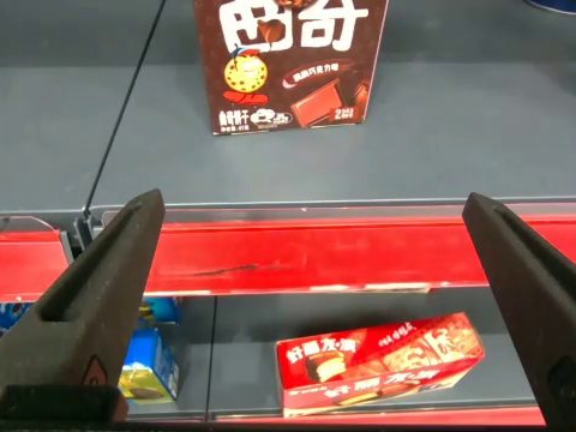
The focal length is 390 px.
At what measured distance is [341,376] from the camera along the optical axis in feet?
1.485

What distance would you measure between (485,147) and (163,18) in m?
0.265

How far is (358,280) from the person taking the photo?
0.223 m

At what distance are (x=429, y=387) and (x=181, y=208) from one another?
0.453 m

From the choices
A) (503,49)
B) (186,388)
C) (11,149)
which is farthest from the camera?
(186,388)

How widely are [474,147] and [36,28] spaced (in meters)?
0.338

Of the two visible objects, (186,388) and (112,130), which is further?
(186,388)

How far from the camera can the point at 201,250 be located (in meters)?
0.208

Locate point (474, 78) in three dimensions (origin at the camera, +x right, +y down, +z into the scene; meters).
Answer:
(0.134, -0.099, 0.280)

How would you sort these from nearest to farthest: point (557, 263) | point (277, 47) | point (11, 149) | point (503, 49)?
point (557, 263) < point (277, 47) < point (11, 149) < point (503, 49)

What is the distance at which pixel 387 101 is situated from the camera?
262 millimetres

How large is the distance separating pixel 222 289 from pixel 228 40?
130mm

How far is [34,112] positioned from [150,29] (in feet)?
0.377

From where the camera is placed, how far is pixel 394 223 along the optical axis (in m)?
0.211

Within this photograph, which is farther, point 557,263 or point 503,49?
point 503,49

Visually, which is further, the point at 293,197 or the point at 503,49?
the point at 503,49

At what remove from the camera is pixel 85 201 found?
0.207m

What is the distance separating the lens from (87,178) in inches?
8.53

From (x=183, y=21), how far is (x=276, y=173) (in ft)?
0.606

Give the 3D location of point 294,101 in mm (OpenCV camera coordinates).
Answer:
(4, -66, 225)

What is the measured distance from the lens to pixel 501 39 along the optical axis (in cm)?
31.4

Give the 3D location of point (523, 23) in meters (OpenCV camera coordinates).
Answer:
(0.200, -0.164, 0.330)

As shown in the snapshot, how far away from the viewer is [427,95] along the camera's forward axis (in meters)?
0.266
